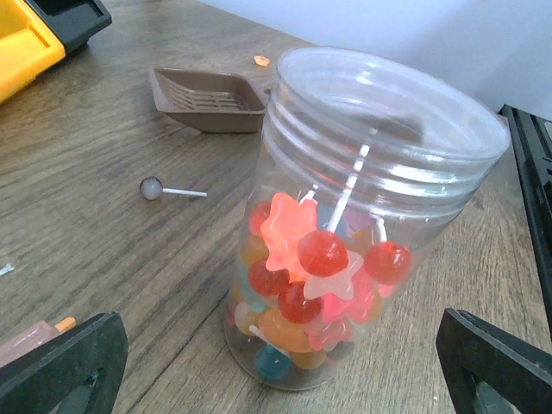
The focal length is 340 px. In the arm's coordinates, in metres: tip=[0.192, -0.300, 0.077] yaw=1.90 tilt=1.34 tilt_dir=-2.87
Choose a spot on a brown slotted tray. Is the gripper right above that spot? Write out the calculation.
Brown slotted tray: at (208, 101)
Spot straight below the gripper: below the image
Offset right in the image: about -0.059 m
Offset up in the image: about 0.278 m
Image right, in the arm's axes = (cos(yaw), sin(yaw)) = (cos(1.90), sin(1.90)) = (-0.323, 0.946)
Image up, in the arm's axes = (-sin(yaw), cos(yaw)) = (-0.946, -0.323)
Move = offset right * image right + offset up * image up = -0.059 * (-0.323, 0.946) + 0.278 * (-0.946, -0.323) = (-0.244, -0.146) m
Goal = tip + move = (0.192, -0.300) + (-0.244, -0.146) = (-0.052, -0.446) m
Distance to move = sqrt((-0.244)^2 + (-0.146)^2) = 0.284 m
Lined up (within 0.02 m)? 0.284 >= 0.02, so no
